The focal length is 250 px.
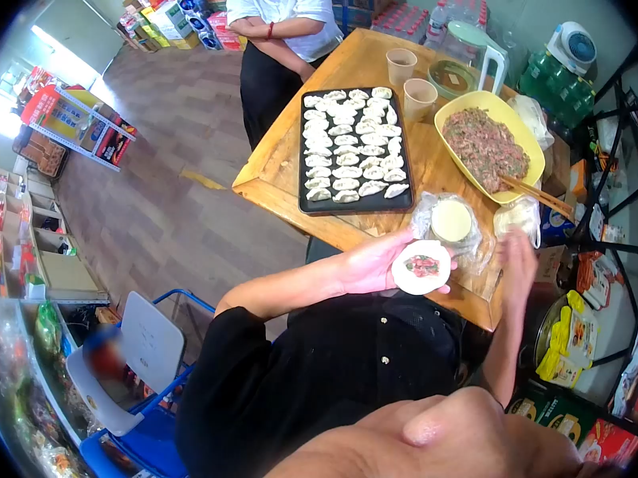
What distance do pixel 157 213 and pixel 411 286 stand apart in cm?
155.1

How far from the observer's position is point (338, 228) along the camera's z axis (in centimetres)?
48.3

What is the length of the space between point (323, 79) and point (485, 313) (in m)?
0.686

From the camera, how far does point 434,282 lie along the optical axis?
0.969 feet

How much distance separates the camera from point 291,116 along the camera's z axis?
0.538m

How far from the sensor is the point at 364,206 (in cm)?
48.1

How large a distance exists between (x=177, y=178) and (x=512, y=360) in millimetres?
1734

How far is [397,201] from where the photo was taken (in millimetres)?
468

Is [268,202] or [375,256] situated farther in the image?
[268,202]

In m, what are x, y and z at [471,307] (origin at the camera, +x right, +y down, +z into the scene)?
(0.311, 0.139, 0.415)

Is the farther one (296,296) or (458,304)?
(458,304)

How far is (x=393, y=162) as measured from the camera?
1.527 feet

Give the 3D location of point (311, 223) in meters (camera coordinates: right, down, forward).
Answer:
(-0.016, -0.031, 0.496)

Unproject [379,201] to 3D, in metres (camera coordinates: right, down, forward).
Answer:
(0.120, -0.074, 0.474)

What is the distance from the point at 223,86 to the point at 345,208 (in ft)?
5.464

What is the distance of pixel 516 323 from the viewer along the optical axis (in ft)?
0.877

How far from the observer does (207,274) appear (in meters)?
1.199

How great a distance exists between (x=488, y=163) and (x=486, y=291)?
0.852 feet

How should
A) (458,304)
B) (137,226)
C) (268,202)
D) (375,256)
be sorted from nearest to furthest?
(375,256)
(458,304)
(268,202)
(137,226)

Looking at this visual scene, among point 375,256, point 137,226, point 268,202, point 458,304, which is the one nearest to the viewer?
point 375,256

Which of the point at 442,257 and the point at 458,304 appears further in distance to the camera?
the point at 458,304

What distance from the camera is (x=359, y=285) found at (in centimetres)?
31.4

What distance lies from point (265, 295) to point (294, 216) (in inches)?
7.74
